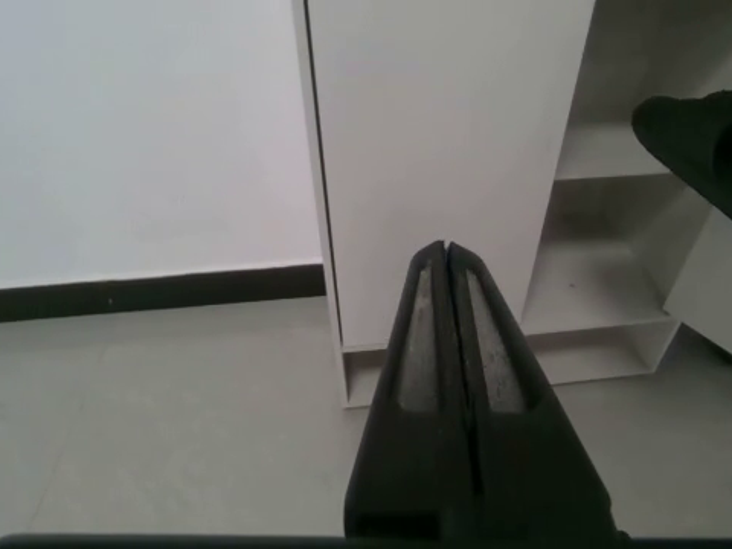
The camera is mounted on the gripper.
what is distance of the point at <671, 255> to the camera
Use inches. Leave out the unit.
21.2
What's the camera's distance to the point at <112, 519>? Use inches. Leave out the unit.
20.4
how far away is the point at <307, 287> from the camera in this shot
Use inches. Leave out the unit.
27.9
Determine whether the point at <339, 278> or the point at <11, 73> is closer to the camera.
point at <339, 278>
